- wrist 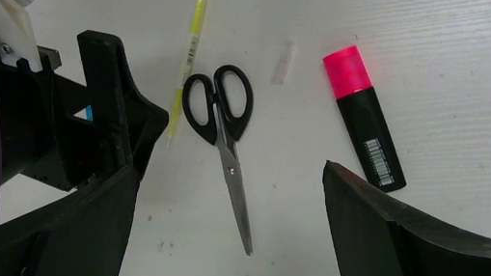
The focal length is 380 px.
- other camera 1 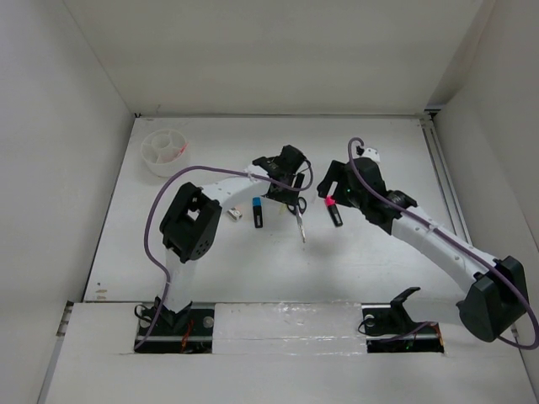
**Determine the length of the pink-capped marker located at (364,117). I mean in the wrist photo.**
105mm, roughly.

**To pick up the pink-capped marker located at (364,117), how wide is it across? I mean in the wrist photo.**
27mm

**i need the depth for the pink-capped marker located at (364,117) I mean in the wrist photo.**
About 264mm.

